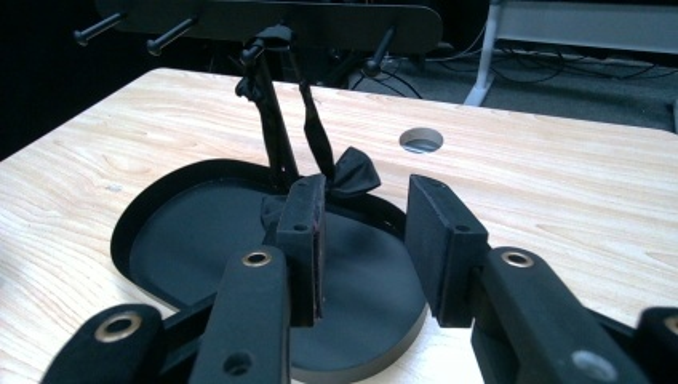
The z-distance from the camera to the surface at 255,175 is 36.8 cm.
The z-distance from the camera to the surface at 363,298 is 26.8 cm.
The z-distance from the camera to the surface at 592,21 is 127.2 cm.
